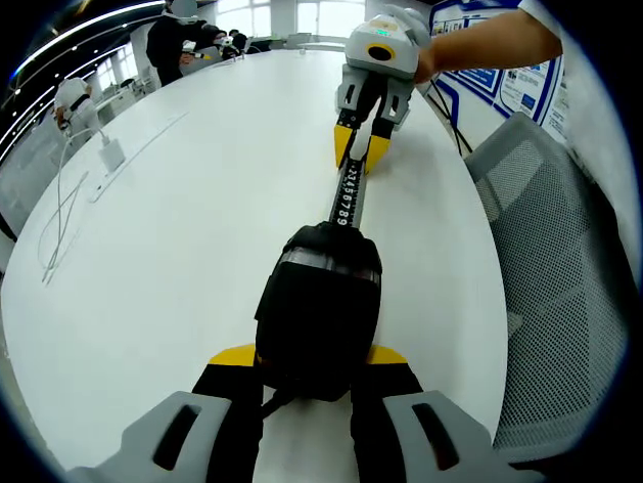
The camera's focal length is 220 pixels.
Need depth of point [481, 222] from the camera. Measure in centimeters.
21.8
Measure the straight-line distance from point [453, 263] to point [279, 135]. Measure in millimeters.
278
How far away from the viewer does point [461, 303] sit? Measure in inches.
6.2
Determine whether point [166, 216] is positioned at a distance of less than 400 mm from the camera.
Yes
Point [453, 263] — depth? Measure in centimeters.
18.1
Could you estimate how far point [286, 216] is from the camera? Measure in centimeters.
19.9
